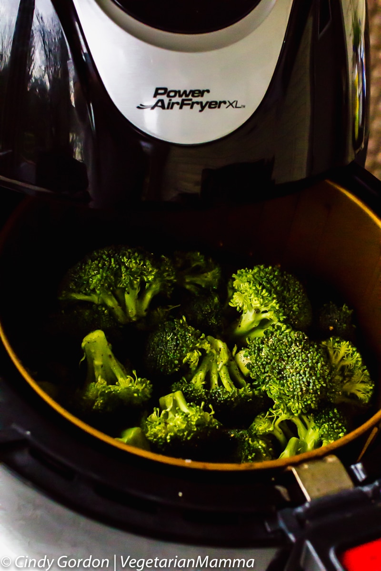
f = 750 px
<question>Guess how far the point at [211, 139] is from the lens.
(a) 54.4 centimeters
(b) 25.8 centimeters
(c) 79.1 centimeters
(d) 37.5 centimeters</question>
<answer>d</answer>
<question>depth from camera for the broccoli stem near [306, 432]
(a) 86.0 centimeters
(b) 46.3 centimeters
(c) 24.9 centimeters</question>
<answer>b</answer>
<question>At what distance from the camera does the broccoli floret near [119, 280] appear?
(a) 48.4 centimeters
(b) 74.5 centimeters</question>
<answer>a</answer>
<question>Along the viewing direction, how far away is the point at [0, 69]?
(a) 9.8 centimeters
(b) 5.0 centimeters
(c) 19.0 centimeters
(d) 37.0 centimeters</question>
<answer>d</answer>
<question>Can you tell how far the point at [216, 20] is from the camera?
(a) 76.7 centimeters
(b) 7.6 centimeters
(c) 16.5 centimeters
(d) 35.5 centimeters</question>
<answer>d</answer>
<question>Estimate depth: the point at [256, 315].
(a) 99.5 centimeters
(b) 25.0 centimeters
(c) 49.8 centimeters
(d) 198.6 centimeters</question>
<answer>c</answer>
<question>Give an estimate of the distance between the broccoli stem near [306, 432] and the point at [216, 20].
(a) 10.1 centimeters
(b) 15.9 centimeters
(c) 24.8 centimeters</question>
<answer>c</answer>
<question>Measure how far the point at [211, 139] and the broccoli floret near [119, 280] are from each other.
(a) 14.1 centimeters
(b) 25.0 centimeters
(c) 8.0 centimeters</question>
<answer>a</answer>
